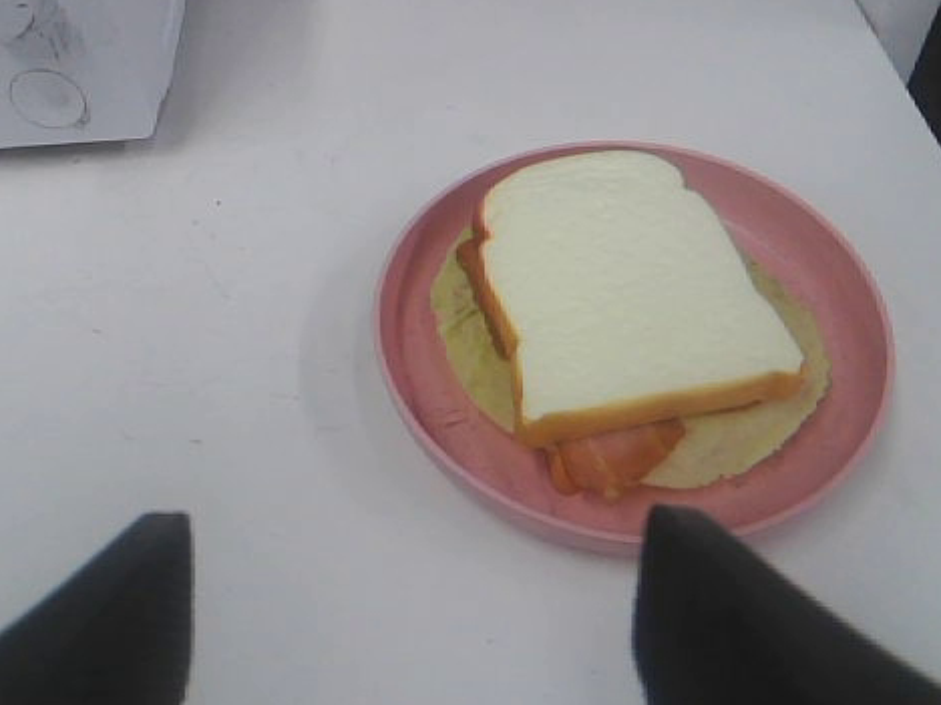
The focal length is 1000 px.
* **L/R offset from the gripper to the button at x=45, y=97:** Left 7 inches.
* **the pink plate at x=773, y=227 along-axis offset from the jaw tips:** 13 inches.
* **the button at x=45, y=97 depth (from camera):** 20 inches.
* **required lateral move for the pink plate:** Right.
